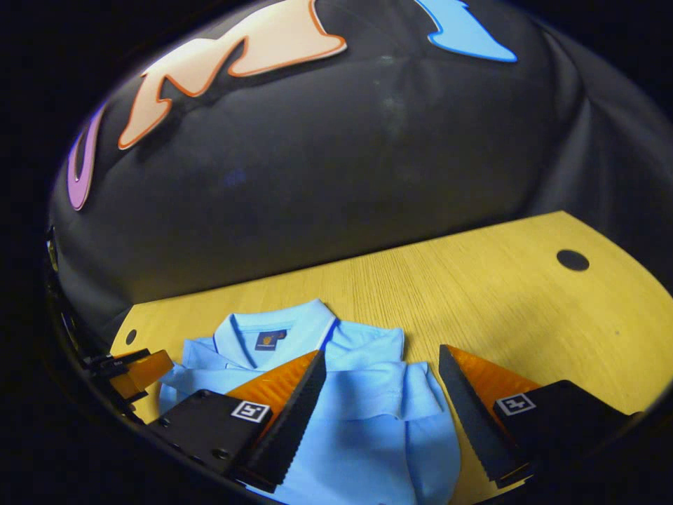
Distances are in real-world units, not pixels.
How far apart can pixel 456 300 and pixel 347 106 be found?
276 millimetres

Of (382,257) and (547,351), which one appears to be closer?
(547,351)

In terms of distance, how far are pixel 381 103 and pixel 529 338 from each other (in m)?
0.325

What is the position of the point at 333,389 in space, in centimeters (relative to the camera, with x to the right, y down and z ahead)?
(-0.9, 12.5, 15.1)

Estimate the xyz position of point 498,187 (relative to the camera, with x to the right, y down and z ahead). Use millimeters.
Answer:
(246, -120, 269)

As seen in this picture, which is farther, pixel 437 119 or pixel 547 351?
pixel 437 119

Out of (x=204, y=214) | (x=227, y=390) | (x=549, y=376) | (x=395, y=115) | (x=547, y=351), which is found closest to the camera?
(x=549, y=376)

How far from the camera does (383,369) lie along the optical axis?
0.148m

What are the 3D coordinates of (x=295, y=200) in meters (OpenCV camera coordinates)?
(-0.054, -0.074, 0.275)

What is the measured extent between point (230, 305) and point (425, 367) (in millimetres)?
294

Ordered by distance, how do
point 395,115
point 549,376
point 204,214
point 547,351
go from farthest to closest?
1. point 204,214
2. point 395,115
3. point 547,351
4. point 549,376

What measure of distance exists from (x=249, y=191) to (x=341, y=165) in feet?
0.401

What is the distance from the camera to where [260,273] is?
0.347m

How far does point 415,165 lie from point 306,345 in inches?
10.54

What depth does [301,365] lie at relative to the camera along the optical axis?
125mm

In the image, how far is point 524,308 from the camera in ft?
0.531

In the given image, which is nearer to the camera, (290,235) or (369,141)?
(369,141)

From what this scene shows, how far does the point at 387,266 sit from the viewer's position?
29.3 cm

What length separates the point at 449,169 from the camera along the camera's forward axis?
10.00 inches

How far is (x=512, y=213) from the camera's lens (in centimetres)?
30.0

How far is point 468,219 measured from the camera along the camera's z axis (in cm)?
30.4

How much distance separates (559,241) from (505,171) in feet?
0.508

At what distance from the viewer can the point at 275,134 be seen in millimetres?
221
